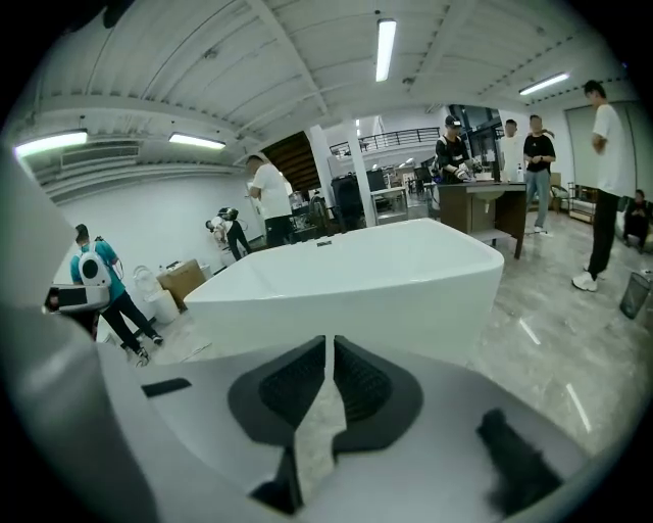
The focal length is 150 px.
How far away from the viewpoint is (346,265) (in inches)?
41.34

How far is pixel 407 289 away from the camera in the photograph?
1.246 feet

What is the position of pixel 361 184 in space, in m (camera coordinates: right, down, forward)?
(0.687, -1.636, 3.084)

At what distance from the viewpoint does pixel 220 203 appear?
11.862 ft

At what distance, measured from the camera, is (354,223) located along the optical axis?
10.801 feet

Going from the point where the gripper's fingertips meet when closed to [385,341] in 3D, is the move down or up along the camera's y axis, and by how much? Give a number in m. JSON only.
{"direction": "down", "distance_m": 0.223}

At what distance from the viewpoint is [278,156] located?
3860 millimetres

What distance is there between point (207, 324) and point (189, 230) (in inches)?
131.45

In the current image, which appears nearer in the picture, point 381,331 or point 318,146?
point 381,331

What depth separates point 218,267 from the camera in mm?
3348

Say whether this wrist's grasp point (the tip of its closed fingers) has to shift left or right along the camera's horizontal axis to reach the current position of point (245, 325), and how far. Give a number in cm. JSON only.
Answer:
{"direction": "left", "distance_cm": 35.6}

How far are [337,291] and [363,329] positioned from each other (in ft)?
0.540

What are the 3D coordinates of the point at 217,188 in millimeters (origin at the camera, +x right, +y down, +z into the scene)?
(-3126, -2017, 3535)

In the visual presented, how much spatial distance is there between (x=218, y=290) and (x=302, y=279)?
60.3cm

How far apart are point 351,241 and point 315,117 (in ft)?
11.355

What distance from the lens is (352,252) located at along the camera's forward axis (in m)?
1.022

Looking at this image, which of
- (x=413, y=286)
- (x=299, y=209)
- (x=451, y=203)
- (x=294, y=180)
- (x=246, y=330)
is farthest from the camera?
(x=294, y=180)

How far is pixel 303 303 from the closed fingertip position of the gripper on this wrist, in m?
0.374

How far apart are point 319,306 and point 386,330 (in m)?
0.225

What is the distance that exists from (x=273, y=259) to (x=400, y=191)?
3020 millimetres

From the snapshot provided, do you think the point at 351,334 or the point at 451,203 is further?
the point at 451,203

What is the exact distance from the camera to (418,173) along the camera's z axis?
13.088 ft

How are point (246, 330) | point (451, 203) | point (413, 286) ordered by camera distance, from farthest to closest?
point (451, 203)
point (246, 330)
point (413, 286)

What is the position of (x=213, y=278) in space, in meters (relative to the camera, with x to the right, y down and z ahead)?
(-0.780, 0.120, 0.894)

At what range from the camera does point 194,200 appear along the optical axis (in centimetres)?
285.2

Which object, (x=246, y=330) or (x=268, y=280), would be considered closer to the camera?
(x=246, y=330)

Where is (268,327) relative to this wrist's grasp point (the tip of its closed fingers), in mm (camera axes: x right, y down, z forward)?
(-231, 209, 449)
